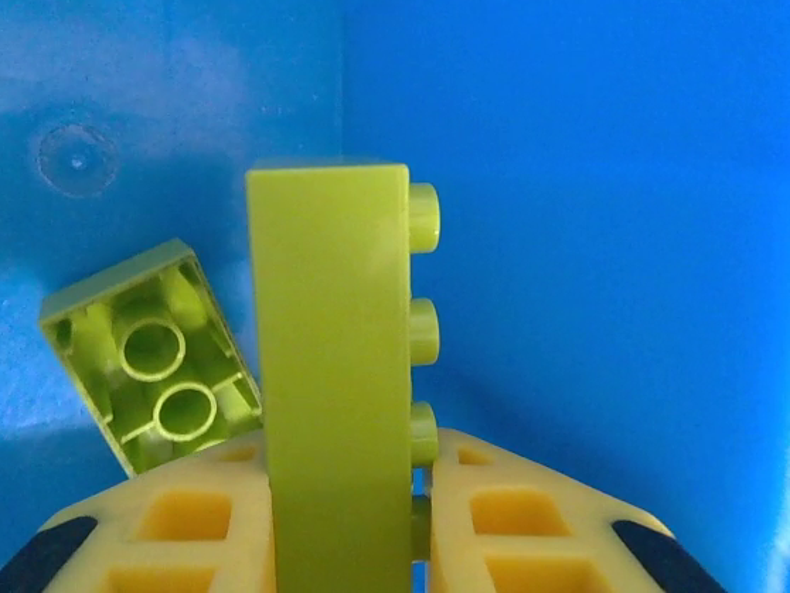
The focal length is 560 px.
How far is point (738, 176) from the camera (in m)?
0.061
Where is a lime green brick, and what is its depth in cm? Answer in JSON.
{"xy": [140, 337], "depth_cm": 11.8}
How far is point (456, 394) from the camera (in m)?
0.111
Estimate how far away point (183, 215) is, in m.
0.133
